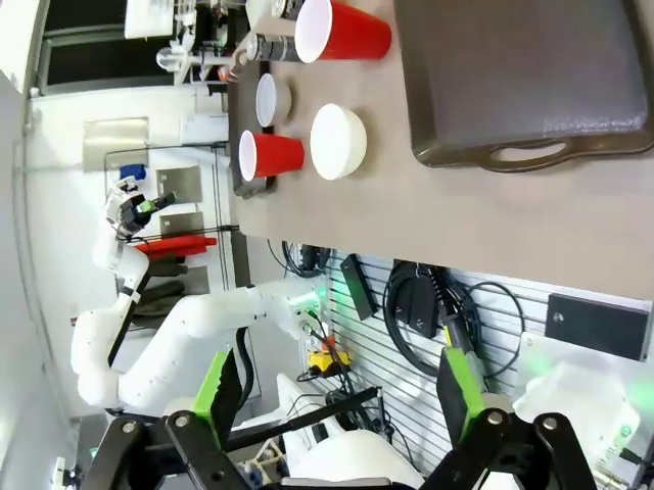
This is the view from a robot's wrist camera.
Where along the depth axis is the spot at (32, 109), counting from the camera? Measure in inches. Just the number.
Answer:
124.5
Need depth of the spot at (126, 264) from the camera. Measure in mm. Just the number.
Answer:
991
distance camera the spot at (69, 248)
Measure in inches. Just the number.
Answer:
142.4
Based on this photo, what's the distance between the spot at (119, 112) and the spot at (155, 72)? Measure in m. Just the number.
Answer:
0.717
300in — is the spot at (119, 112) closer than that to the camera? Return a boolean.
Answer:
true
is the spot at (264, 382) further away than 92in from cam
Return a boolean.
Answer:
true
